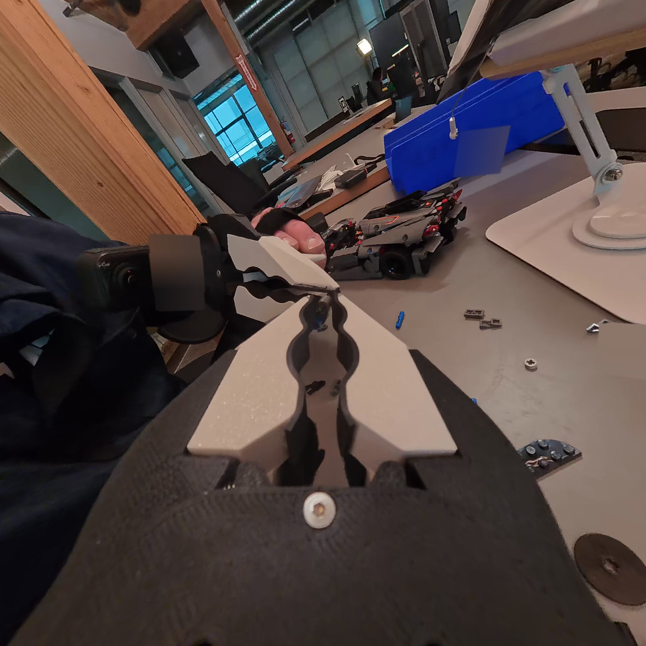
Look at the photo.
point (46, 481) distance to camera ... 22 cm
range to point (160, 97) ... 405 cm
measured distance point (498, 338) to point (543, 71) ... 23 cm
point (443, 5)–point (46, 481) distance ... 675 cm
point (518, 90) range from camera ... 42 cm
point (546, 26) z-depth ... 18 cm
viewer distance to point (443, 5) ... 420 cm
